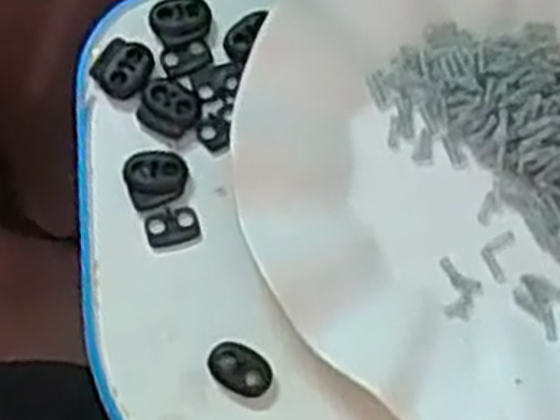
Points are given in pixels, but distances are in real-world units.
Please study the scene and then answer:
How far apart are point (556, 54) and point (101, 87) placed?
0.16 metres

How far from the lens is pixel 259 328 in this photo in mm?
381

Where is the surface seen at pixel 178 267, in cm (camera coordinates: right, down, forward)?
(-3.4, 2.0, 38.7)

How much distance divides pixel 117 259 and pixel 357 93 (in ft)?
0.34

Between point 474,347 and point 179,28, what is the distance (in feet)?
0.50

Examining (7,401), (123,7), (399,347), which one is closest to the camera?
(399,347)

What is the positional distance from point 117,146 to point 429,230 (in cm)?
11.2

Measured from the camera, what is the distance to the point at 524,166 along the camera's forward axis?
0.39 m

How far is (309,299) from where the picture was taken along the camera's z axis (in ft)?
1.22

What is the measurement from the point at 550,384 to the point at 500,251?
0.164 ft

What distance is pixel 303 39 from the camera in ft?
1.31

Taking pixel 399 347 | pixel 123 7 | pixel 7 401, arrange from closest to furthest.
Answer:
pixel 399 347, pixel 123 7, pixel 7 401

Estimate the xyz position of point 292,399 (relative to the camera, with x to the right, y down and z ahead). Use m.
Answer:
(0.004, 0.063, 0.378)

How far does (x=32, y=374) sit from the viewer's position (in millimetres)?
530

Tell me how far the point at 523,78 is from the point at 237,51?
10.2 centimetres

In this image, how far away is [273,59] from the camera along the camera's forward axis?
15.60 inches

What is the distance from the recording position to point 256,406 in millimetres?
377

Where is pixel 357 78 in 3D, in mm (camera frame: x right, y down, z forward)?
(28, -47, 404)

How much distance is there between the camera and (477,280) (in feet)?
1.28

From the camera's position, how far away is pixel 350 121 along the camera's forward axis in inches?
15.77

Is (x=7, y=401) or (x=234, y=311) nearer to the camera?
(x=234, y=311)

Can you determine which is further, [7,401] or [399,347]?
[7,401]
